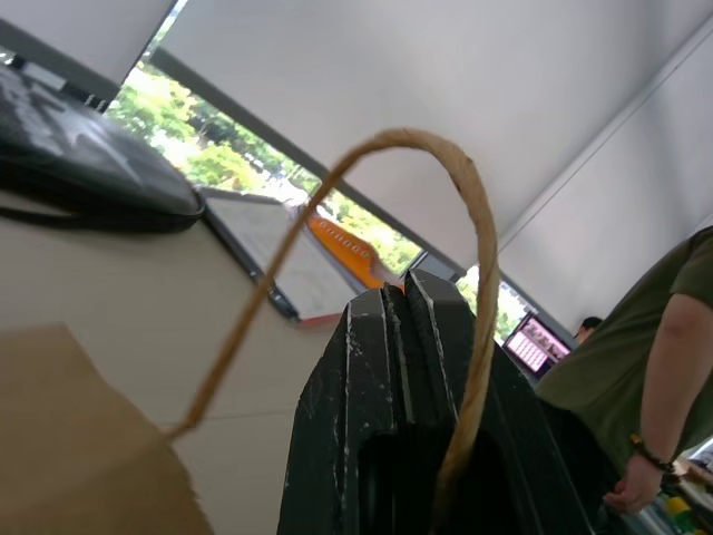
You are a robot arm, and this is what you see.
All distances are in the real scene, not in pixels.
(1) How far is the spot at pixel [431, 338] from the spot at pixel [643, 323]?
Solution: 108.6 cm
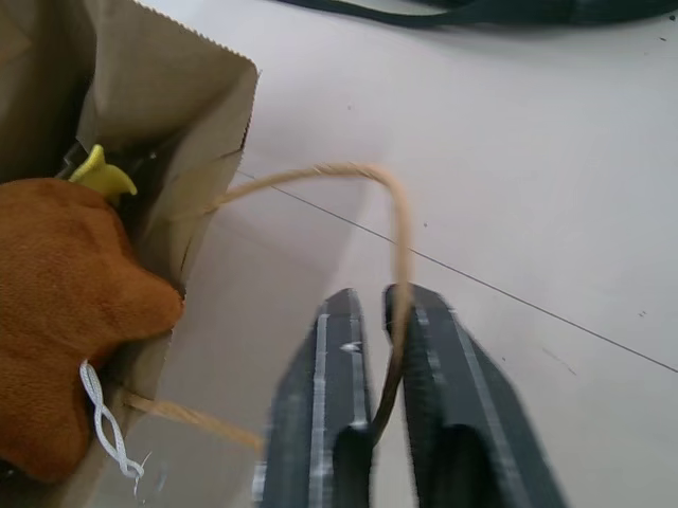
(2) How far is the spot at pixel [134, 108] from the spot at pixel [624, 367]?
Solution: 24.3 cm
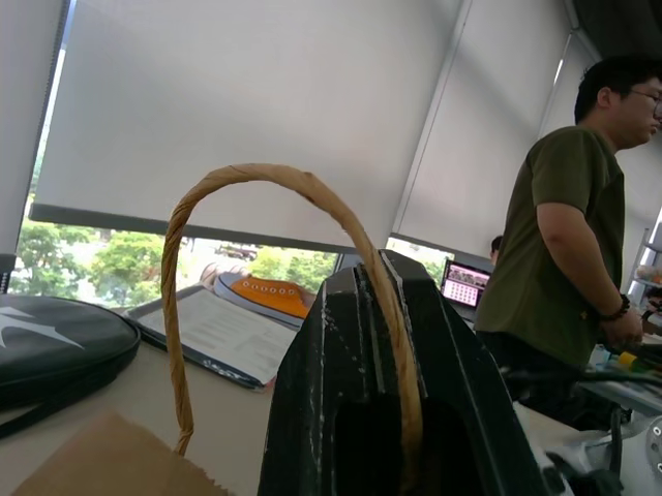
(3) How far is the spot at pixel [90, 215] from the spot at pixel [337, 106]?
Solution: 62.2 cm
